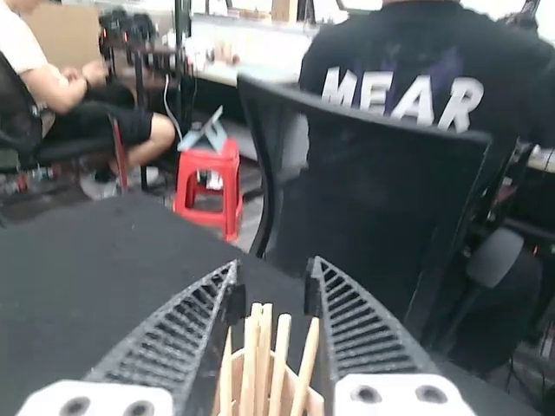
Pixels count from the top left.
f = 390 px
How far away from the viewer does the dark office chair at pixel x=364, y=217 sit, in centimeters?
Answer: around 65 cm
Is point x=136, y=22 more distant from the camera than 87 cm? Return a boolean.
Answer: true
Which is the more faraway one, point x=60, y=155 or point x=105, y=181?
Answer: point x=105, y=181
Is point x=266, y=243 nearer to the camera than point x=285, y=58, or the other way round?
Answer: point x=266, y=243
How far is point x=26, y=75 from me, looking through this camera, in centimeters?
Answer: around 126 cm
How far off is the dark office chair at pixel x=364, y=217 from point x=60, y=155, in centimeters?
Answer: around 121 cm
Say the depth of point x=221, y=92. (in centimeters)
Answer: around 184 cm
